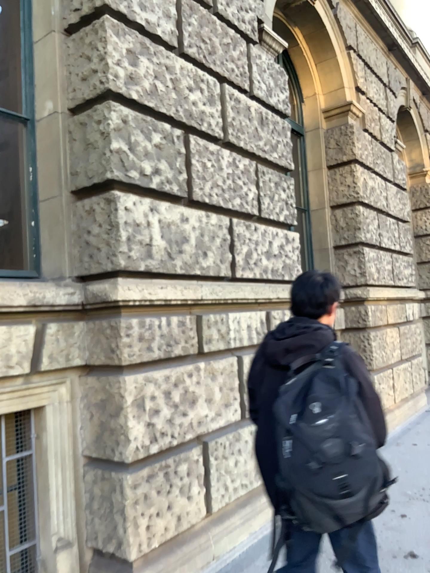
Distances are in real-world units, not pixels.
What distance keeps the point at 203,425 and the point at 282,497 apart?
55.7 inches

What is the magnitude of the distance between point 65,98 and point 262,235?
1.77 meters

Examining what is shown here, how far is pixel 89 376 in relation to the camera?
268cm

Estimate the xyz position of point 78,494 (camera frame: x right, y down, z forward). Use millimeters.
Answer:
(-745, 1178, 2648)

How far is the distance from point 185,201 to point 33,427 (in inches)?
63.7

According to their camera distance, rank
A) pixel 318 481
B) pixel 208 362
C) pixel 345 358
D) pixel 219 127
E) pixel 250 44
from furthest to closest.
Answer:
1. pixel 250 44
2. pixel 219 127
3. pixel 208 362
4. pixel 345 358
5. pixel 318 481

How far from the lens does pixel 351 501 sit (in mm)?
1638

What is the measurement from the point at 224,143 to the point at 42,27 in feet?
4.59

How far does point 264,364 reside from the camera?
1.93 m

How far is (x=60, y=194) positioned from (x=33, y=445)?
4.67 ft

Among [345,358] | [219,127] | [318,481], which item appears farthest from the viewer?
[219,127]

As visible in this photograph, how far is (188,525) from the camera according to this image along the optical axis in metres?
2.87

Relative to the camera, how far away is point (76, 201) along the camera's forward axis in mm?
2811

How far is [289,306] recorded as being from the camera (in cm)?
200

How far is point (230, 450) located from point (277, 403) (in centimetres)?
164

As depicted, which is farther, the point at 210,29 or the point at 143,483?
the point at 210,29

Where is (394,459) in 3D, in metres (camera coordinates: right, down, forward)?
(1.78, 1.77, 4.77)

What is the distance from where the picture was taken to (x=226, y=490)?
3.19 meters

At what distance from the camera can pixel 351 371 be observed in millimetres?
1790

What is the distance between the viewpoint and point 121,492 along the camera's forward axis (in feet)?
8.46

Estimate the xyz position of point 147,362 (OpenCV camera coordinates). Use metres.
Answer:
(-0.39, 0.49, 2.85)

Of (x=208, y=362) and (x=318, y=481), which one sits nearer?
(x=318, y=481)
